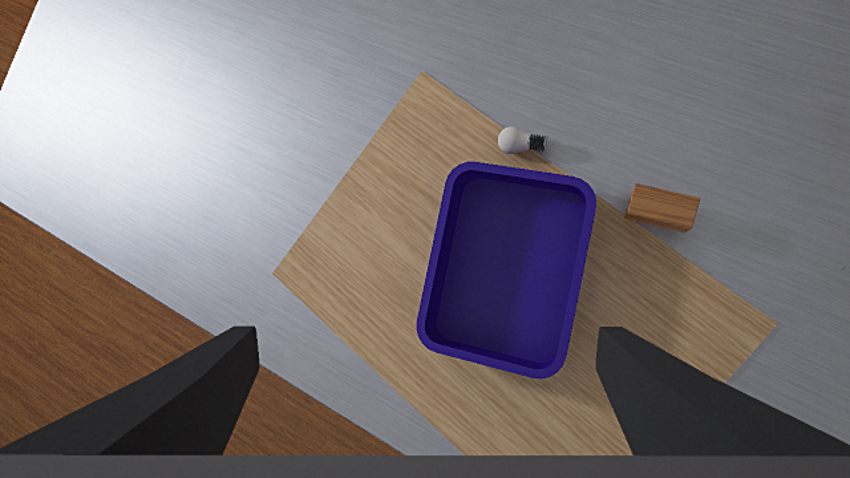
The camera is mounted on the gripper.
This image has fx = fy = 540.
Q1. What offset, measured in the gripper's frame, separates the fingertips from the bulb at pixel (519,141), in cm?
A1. 7.6 centimetres right; 1.0 centimetres up; 32.9 centimetres forward.

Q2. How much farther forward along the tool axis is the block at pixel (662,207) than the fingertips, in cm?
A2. Roughly 26.8 centimetres.

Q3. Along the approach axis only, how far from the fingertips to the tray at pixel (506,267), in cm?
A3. Roughly 31.0 centimetres.

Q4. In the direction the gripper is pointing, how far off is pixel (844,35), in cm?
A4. Roughly 31.2 centimetres.

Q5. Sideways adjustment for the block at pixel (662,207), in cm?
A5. 17.1 centimetres right.

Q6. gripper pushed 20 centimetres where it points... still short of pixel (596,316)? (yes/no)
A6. Yes.

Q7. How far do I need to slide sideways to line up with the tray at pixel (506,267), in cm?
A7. 6.7 centimetres right.

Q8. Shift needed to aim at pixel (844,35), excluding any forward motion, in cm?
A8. 30.9 centimetres right; 9.0 centimetres up.

